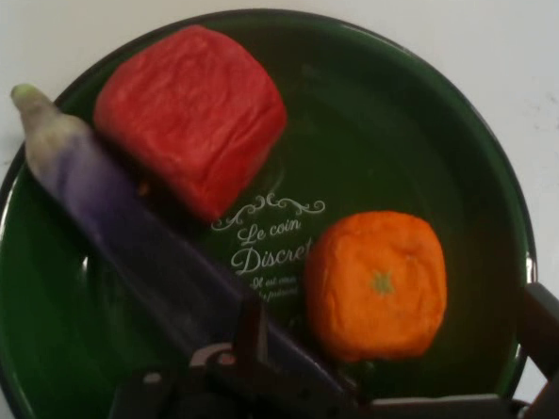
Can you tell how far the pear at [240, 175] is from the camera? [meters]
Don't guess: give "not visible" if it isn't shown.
not visible
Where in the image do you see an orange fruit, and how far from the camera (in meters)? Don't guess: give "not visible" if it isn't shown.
[378, 285], 0.211 meters
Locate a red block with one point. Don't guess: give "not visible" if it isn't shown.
[192, 113]
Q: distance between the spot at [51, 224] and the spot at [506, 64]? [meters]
0.227
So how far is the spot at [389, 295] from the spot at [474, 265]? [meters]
0.057
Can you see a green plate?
yes
